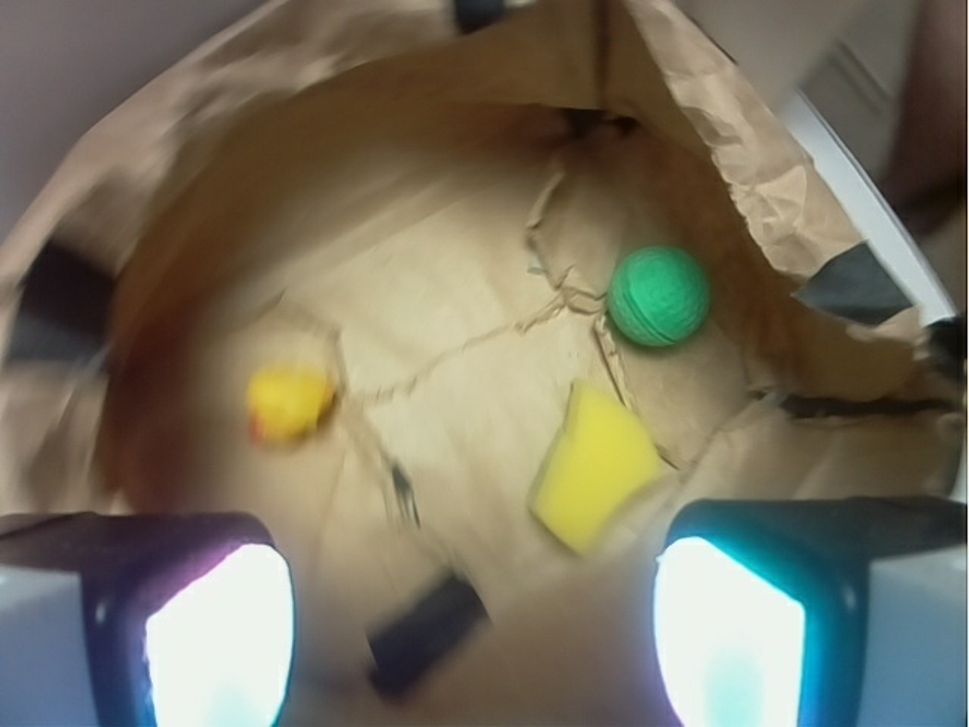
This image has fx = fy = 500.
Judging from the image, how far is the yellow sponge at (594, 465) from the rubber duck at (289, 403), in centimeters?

12.5 centimeters

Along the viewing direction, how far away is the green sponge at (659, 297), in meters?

0.195 meters

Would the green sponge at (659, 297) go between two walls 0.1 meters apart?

Yes

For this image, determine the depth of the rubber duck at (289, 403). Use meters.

0.205 meters

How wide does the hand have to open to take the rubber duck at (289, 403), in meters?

0.037 meters

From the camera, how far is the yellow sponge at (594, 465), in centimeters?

19.5 centimeters

